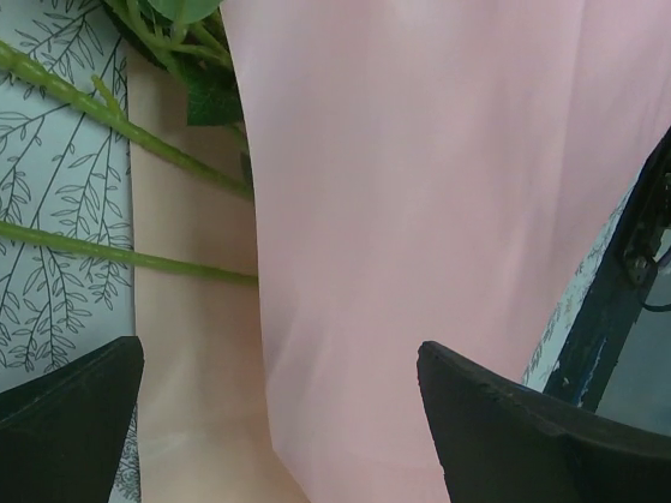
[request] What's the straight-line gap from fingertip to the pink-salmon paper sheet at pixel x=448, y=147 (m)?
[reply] Estimated at 0.179 m.
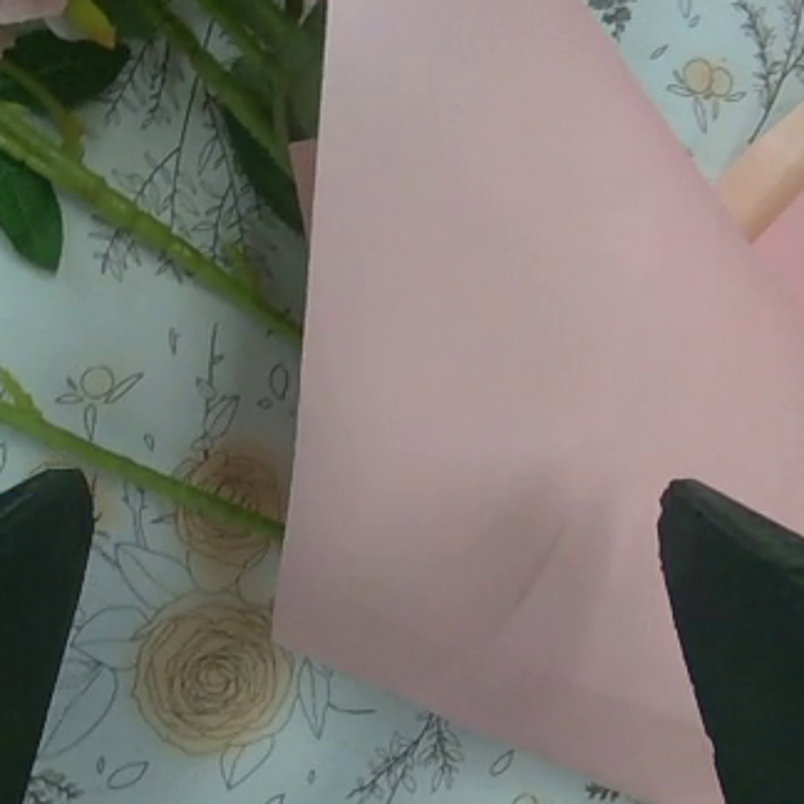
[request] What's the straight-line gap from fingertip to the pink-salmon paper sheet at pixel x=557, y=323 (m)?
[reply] Estimated at 0.045 m.
